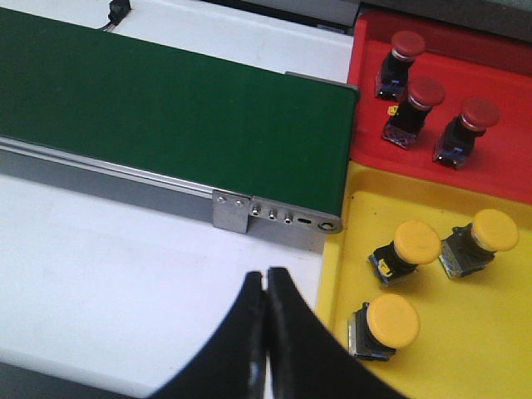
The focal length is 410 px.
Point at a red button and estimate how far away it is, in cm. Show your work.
Pixel: (407, 41)
Endpoints: (391, 44), (425, 44)
Apparent size = 425 - 391 = 34 px
True size ≈ 3.5 cm
Depth = focal length × true size / apparent size = 410 × 3.5 / 34 = 42.2 cm
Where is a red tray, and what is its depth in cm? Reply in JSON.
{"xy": [485, 66], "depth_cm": 55.8}
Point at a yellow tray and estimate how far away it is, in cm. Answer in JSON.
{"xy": [471, 349], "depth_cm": 36.1}
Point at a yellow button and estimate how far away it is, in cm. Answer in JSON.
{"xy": [392, 317], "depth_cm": 29.4}
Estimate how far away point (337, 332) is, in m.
0.357
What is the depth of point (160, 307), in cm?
35.5
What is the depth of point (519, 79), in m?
0.552
